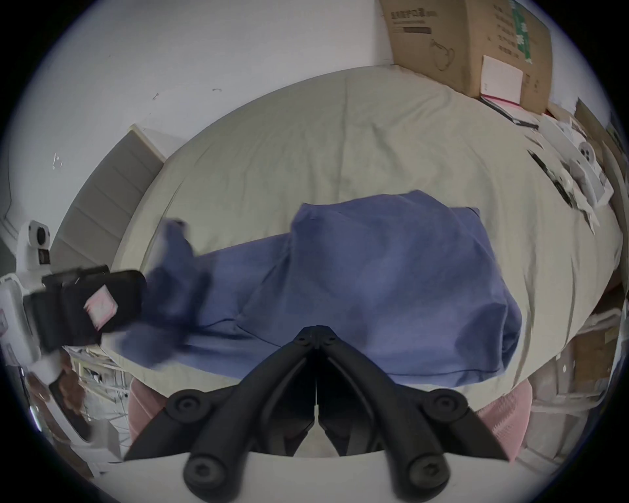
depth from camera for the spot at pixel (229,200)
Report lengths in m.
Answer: 0.301
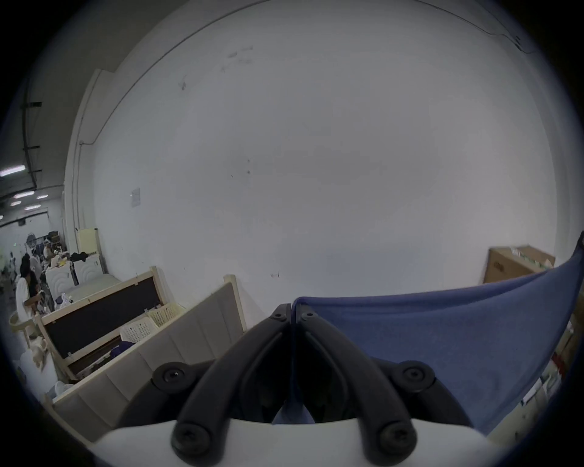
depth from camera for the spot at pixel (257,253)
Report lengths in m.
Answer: 0.906
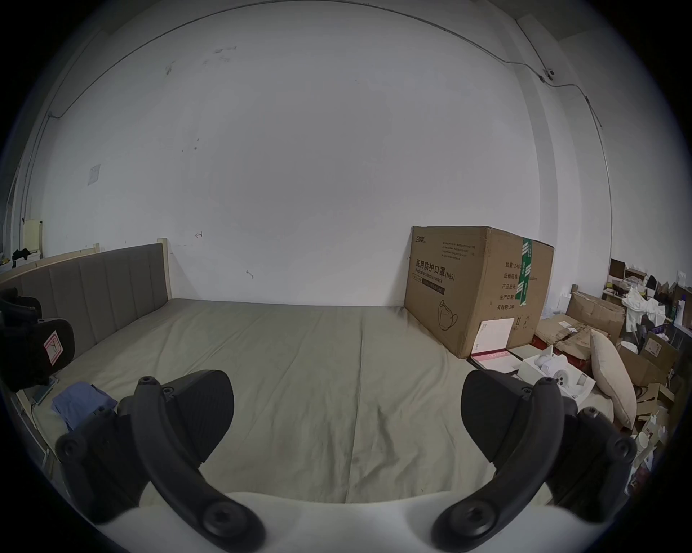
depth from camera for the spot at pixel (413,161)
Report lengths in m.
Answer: 1.053
